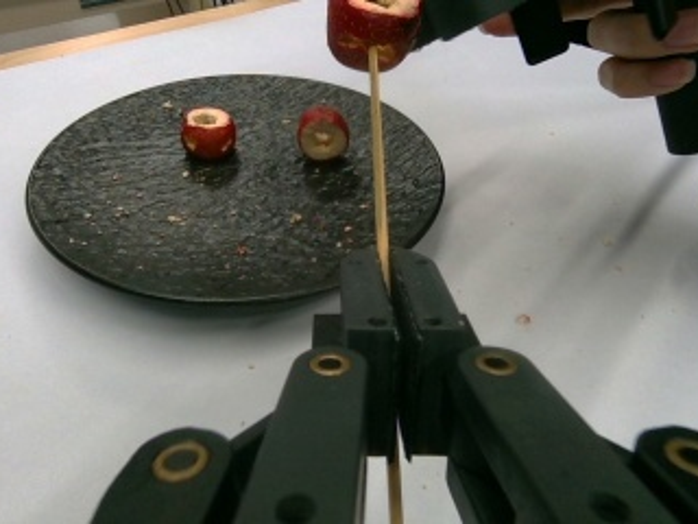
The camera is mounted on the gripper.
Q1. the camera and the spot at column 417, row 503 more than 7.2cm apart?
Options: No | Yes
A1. Yes

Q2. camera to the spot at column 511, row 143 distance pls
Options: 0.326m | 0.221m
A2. 0.326m

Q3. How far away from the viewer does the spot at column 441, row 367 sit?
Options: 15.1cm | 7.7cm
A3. 7.7cm

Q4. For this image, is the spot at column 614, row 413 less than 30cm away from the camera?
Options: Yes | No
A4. Yes

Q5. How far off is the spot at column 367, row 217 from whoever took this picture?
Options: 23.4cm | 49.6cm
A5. 23.4cm

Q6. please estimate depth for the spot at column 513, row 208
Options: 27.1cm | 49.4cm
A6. 27.1cm

